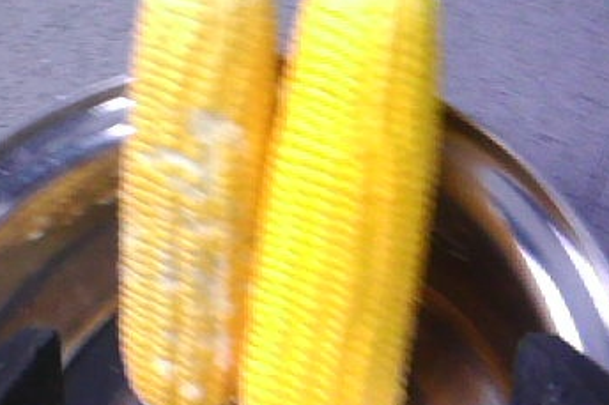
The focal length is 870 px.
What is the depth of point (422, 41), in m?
0.233
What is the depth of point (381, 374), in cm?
26.6
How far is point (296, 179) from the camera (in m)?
0.247
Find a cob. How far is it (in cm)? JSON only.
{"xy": [353, 151], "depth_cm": 23.9}
